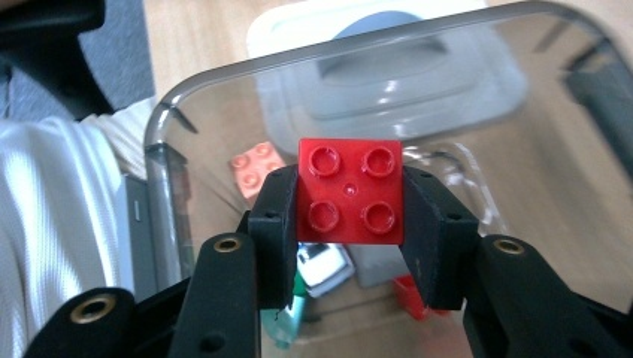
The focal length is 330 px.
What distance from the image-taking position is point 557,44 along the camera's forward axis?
18.0 cm

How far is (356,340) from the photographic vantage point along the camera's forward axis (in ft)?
0.771

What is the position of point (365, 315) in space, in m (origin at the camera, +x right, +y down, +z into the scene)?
(0.036, 0.102, 0.240)

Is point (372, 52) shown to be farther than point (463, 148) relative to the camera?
No

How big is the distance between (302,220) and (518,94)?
28.9cm

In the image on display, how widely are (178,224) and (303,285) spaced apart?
9.5 centimetres

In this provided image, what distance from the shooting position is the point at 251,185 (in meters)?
0.200

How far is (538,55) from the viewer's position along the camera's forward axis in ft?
0.630

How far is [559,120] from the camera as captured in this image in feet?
0.964

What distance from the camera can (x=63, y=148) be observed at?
0.996ft

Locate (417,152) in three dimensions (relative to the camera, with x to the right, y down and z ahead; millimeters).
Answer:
(87, -22, 280)

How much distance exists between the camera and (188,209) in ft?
0.528

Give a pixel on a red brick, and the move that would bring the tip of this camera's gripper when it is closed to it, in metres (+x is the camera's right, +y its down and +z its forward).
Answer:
[351, 193], offset (0.002, -0.002, -0.011)

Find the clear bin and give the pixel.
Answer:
(160, 134)

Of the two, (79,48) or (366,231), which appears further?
(79,48)

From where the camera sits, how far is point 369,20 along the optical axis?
0.327 meters

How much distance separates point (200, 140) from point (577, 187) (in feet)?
0.990

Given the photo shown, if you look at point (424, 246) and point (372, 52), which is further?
point (372, 52)

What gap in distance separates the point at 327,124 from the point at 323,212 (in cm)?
19.4
